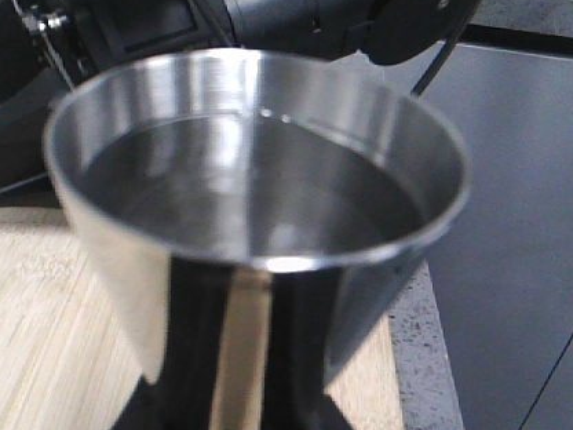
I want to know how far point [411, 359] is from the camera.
26.8 centimeters.
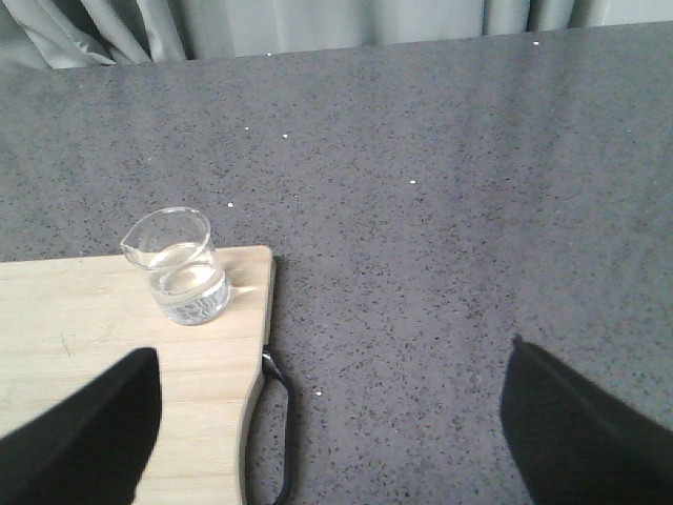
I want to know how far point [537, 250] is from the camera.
36.7 centimeters.
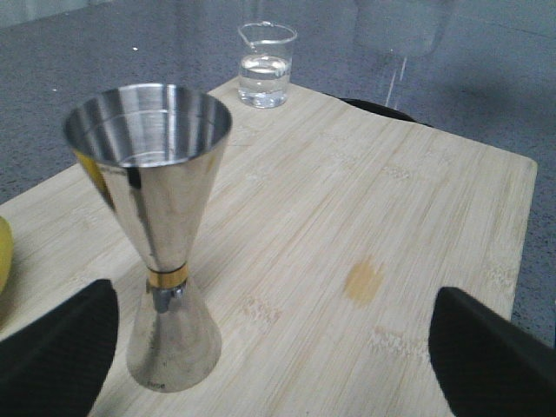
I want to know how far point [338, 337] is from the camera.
20.5 centimeters.
